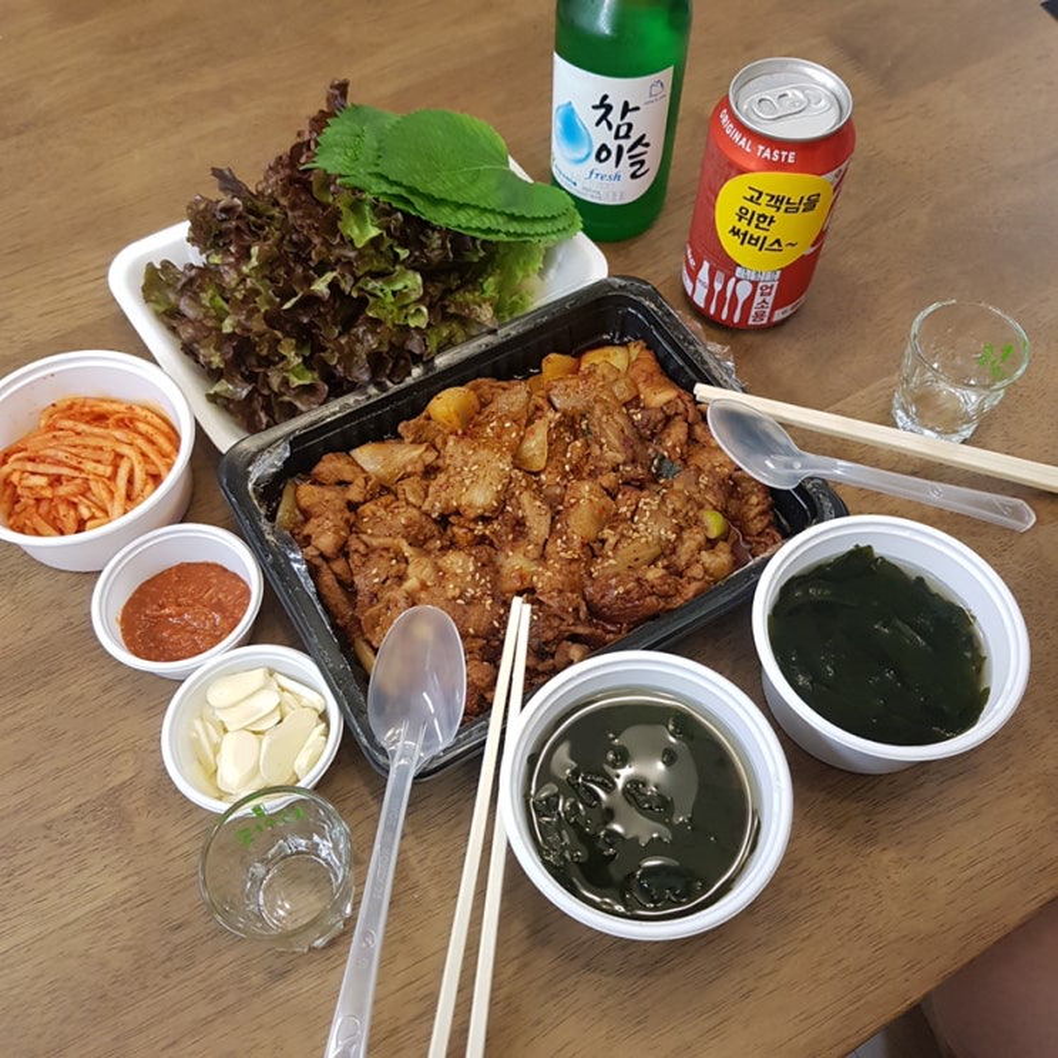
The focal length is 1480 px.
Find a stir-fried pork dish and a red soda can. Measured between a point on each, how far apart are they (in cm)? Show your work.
Stir-fried pork dish: pixel (534, 513), depth ~ 62.1 cm
Red soda can: pixel (768, 190), depth ~ 62.4 cm
Offset across the image ~ 16.8 cm
Depth offset = 62.4 - 62.1 = 0.3 cm
Distance = sqrt(offset across the image**2 + depth offset**2) = sqrt(16.8**2 + 0.3**2) = 16.8 cm
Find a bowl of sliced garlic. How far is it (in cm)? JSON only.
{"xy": [249, 725], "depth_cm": 58.4}
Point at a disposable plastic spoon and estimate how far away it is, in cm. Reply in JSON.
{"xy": [799, 466], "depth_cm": 62.1}
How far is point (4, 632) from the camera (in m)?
0.629
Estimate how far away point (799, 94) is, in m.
0.625
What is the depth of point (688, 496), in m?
0.628
